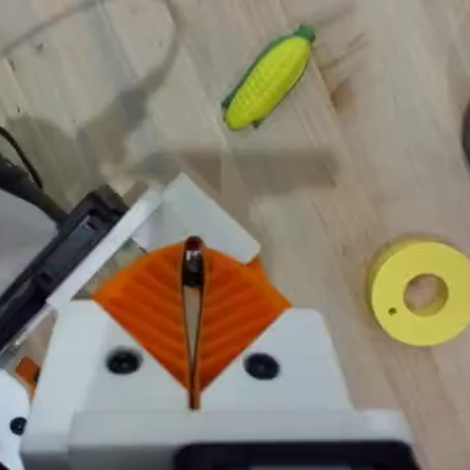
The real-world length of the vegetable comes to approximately 3.7 inches.
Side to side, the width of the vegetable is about 1.4 inches.
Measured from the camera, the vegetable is 14.2 inches away.
